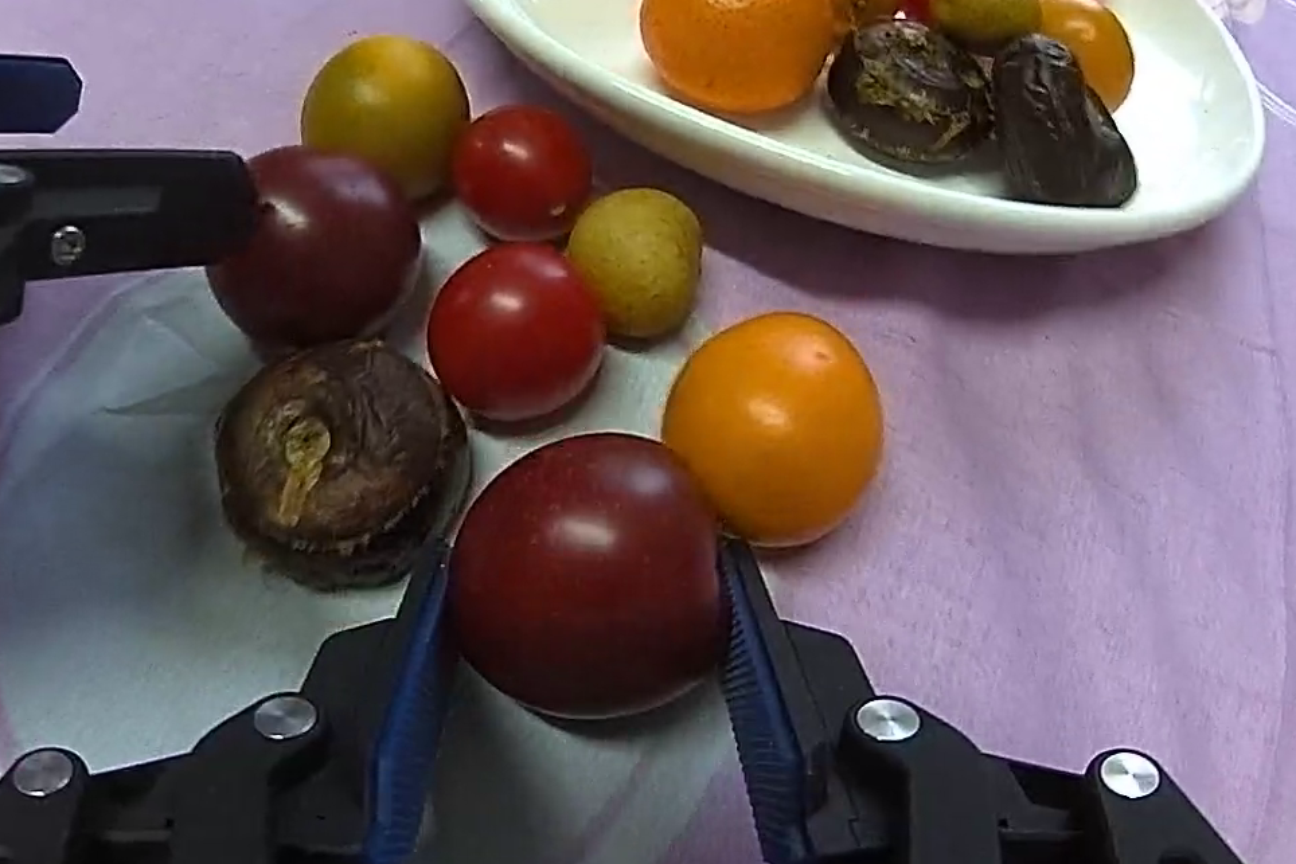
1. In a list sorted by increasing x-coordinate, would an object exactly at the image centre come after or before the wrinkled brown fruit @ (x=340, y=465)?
After.
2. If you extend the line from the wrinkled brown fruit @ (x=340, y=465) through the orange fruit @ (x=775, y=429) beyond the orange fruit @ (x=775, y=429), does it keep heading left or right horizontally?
Right.
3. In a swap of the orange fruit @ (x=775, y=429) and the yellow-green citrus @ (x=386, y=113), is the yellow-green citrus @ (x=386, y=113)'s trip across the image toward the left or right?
Right.
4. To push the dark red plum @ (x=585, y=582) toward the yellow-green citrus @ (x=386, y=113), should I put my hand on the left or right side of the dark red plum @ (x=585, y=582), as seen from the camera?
Right.
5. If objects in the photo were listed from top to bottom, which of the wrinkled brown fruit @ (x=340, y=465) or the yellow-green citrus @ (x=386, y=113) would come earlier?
The yellow-green citrus.
